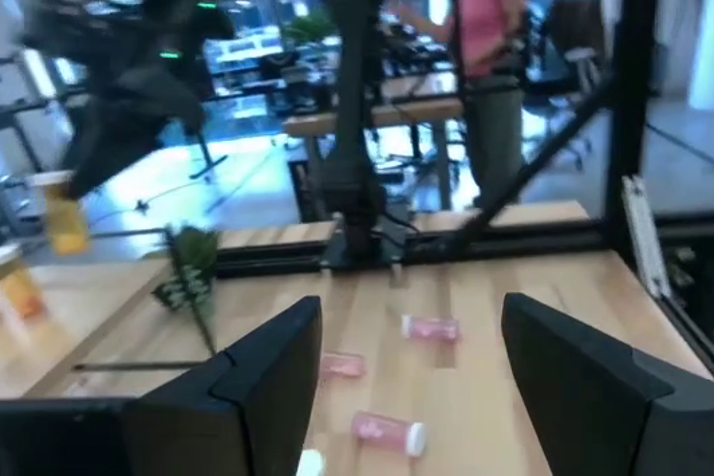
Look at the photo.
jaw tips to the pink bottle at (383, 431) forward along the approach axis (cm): 20.4
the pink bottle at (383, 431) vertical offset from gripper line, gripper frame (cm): down: 23.4
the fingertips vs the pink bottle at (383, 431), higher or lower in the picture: higher
